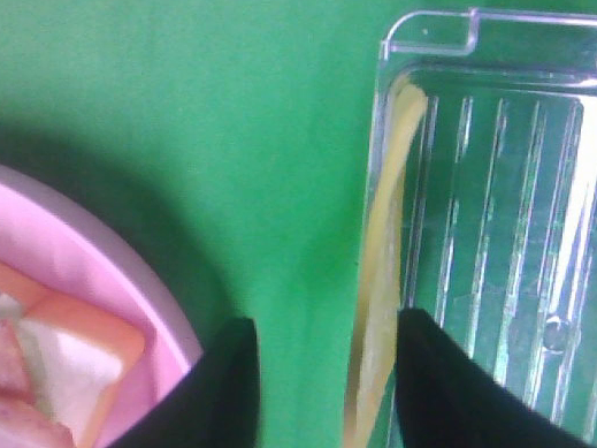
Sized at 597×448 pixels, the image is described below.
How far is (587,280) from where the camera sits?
0.191m

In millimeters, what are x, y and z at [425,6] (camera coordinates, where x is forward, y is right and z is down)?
(176, 39, -67)

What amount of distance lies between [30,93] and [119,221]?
52 mm

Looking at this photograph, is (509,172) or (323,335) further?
(323,335)

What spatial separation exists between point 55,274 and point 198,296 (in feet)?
0.162

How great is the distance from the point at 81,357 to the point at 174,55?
0.104 m

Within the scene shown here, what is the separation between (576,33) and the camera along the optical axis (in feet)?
0.566

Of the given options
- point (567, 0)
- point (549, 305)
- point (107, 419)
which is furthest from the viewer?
point (107, 419)

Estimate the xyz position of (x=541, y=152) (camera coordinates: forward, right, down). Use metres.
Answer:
(0.183, 0.078, -0.023)

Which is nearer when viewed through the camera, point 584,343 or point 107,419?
point 584,343

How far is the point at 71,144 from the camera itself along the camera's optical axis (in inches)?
7.91

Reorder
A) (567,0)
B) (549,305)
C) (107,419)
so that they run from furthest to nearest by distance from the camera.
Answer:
1. (107,419)
2. (549,305)
3. (567,0)

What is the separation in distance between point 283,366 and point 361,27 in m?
0.121

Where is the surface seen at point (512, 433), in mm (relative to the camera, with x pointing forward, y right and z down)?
(74, 27, 27)

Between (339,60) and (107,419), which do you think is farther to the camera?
(107,419)

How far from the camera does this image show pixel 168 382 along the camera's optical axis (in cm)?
21.4

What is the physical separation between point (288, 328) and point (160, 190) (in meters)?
0.067

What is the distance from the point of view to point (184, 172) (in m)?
0.199

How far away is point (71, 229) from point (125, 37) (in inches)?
2.57

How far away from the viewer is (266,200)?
0.198 m

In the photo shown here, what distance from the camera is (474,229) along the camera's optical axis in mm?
192

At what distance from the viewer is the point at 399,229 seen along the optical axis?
18.6cm

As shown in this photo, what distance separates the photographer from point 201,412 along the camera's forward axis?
0.272 feet
